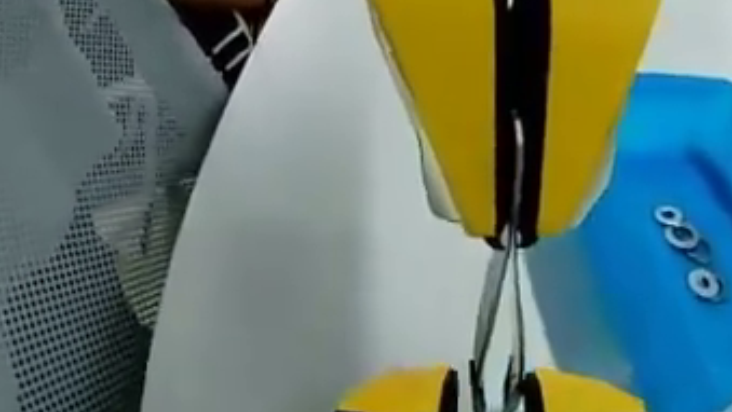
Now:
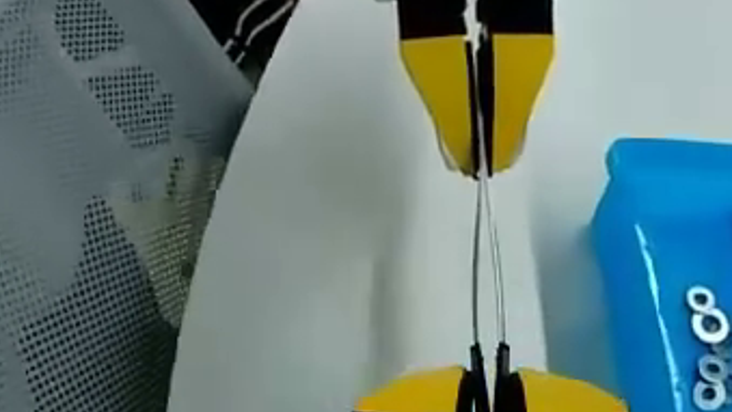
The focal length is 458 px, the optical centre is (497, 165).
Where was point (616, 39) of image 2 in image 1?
hidden
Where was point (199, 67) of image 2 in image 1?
[183, 72]
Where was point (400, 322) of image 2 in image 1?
[380, 251]
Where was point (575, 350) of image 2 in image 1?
[552, 263]
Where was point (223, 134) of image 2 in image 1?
[205, 130]
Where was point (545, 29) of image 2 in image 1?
moved
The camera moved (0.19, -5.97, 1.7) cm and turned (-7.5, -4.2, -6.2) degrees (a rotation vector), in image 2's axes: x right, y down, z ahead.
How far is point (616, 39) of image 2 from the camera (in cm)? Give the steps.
In image 1: hidden, so can't triangulate
Estimated depth ≈ 35.5 cm
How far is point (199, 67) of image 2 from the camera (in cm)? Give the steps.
In image 1: (183, 72)
Lens distortion: too large to triangulate
Estimated depth ≈ 23.1 cm
